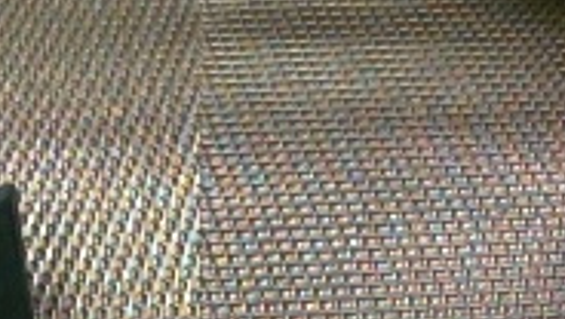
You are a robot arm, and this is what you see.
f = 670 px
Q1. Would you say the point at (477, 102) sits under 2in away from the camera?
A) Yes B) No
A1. B

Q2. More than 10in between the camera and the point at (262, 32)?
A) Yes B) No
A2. B

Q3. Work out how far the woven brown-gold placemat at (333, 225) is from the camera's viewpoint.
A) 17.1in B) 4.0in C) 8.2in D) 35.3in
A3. B

